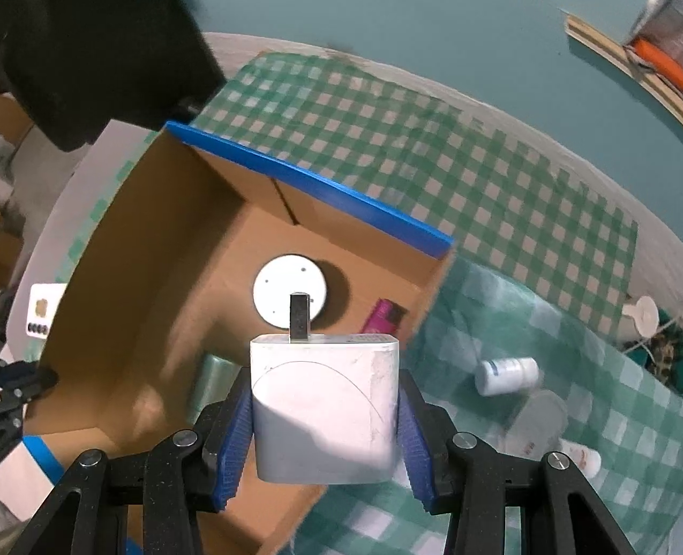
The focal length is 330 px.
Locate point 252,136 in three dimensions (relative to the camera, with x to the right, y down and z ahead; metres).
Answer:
(-0.216, -0.350, 0.742)

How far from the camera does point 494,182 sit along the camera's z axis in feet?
2.11

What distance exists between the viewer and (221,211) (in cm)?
30.4

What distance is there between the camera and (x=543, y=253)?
607mm

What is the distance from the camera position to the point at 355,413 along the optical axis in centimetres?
10.5

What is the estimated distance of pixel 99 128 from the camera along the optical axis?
721 millimetres

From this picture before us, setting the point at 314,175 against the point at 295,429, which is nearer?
the point at 295,429

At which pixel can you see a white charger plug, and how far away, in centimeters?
(325, 406), 10.4 centimeters

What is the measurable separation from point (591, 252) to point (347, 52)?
0.75 meters

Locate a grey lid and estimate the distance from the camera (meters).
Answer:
(539, 419), 0.217 meters

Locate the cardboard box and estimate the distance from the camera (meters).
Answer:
(167,224), 0.264 meters

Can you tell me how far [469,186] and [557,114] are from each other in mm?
272

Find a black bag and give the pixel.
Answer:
(84,38)

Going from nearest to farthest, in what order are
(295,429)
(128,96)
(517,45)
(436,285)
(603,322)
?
(295,429) < (436,285) < (517,45) < (603,322) < (128,96)

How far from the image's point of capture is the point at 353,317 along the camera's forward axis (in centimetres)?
26.9

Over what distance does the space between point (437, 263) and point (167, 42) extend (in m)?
1.08

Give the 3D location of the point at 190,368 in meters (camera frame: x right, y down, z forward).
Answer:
(-0.136, 0.082, 0.269)

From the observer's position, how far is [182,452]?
0.07 m

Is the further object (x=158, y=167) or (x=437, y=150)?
(x=437, y=150)

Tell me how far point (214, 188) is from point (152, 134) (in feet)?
0.53

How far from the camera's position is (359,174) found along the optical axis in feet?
2.22
